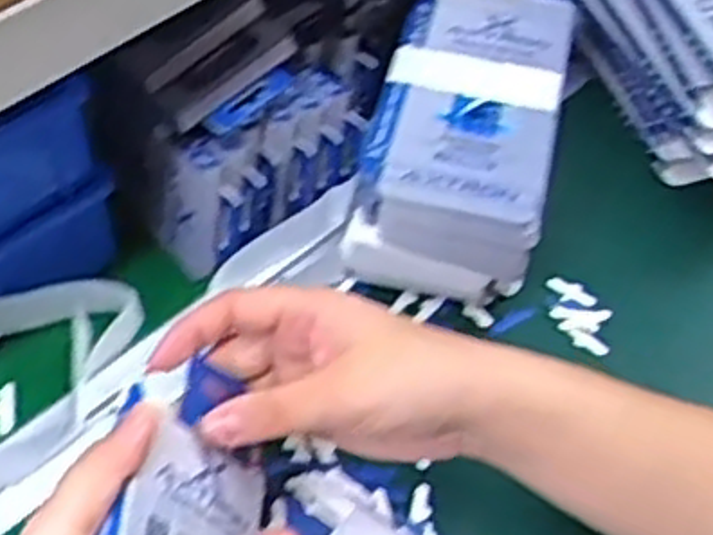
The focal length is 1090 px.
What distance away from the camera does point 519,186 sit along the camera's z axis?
1.726 ft

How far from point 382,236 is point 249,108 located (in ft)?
0.30

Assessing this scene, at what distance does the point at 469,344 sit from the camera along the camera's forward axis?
45.9cm

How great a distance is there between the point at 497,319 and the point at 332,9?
190 mm

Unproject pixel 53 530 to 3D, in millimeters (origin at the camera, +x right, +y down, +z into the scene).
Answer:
(-105, 91, 396)

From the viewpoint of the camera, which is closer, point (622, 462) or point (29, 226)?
point (622, 462)

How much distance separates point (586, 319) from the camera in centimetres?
56.8

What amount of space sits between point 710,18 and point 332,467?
31.0 cm

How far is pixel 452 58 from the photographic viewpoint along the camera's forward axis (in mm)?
589

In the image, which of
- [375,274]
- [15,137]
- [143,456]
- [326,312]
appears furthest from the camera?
[375,274]

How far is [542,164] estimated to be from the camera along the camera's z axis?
53.9cm

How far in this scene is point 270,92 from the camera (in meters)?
0.55

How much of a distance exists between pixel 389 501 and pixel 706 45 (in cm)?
29.0

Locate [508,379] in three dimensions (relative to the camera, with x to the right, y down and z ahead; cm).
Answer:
(6.3, 4.6, 45.0)

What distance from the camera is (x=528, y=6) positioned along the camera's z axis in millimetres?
606

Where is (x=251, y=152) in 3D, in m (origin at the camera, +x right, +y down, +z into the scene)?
(-0.054, -0.059, 0.563)

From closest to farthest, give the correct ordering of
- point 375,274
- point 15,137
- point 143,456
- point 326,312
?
point 143,456 < point 326,312 < point 15,137 < point 375,274

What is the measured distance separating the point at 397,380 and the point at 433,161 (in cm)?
13.5

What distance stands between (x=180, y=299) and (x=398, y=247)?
5.15 inches

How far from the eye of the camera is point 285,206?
0.60 meters

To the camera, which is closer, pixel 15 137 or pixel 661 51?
pixel 15 137

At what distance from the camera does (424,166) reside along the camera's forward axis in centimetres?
53.8
